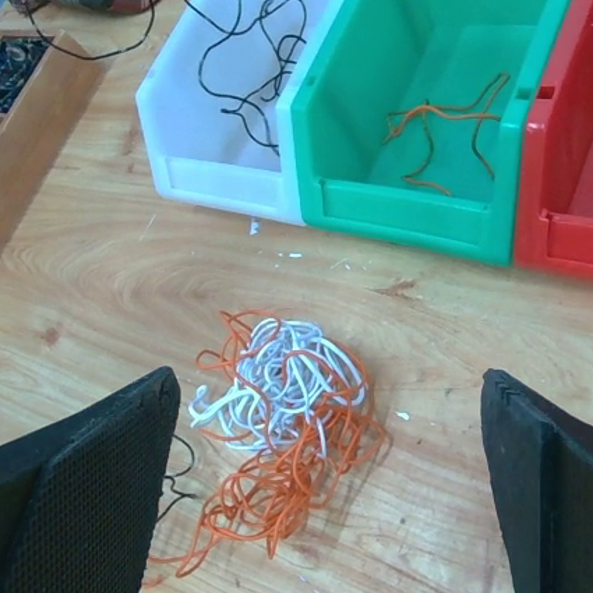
**Question:** Is the white bin at (214,172) less than 0.4 m away from the gripper tips or not?
A) No
B) Yes
**Answer:** B

